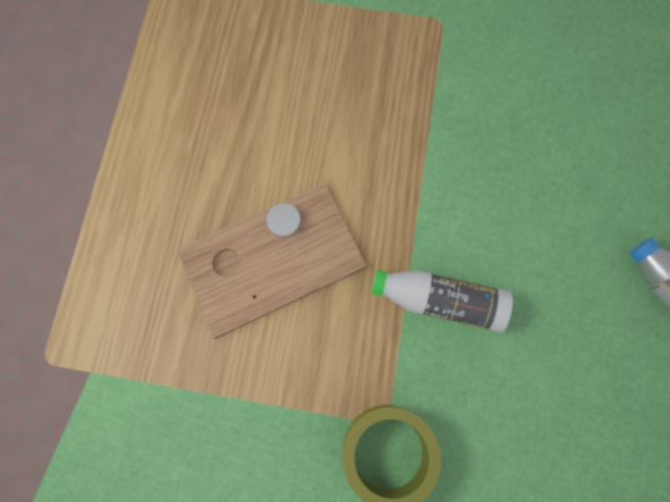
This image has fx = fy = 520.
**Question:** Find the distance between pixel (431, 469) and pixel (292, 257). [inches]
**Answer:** 11 inches

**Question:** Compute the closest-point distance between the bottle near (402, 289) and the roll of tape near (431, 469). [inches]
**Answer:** 4 inches

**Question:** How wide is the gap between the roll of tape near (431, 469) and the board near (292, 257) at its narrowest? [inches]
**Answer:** 6 inches

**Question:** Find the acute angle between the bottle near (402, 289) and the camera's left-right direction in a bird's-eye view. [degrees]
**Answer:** 13°

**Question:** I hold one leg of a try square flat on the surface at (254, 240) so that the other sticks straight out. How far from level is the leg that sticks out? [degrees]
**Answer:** 90°

